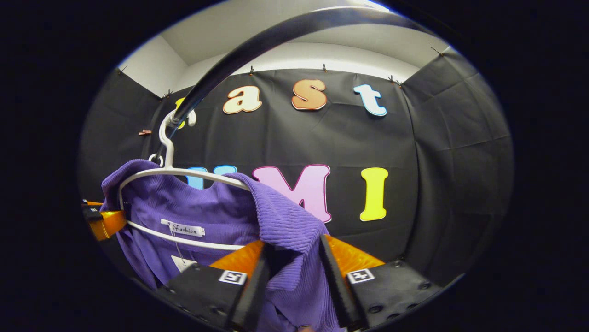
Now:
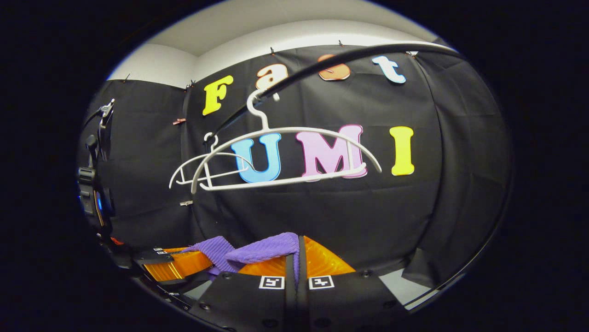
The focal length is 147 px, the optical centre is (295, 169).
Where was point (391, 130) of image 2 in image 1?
[363, 171]
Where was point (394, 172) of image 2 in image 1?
[362, 218]
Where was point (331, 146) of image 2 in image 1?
[292, 188]
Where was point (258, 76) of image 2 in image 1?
[229, 97]
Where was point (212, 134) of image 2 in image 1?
[156, 156]
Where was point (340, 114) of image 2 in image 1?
[307, 149]
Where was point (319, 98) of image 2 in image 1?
[285, 130]
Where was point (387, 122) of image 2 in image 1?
[359, 163]
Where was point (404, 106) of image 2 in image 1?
[382, 143]
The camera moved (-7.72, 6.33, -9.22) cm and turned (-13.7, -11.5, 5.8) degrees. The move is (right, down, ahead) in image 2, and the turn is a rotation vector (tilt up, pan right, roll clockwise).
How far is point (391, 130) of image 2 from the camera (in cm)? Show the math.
In image 1: (363, 171)
Lens distortion: too large to triangulate
Depth by eye ≈ 67.4 cm
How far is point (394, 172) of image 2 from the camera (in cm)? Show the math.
In image 1: (362, 218)
Lens distortion: too large to triangulate
Depth by eye ≈ 71.1 cm
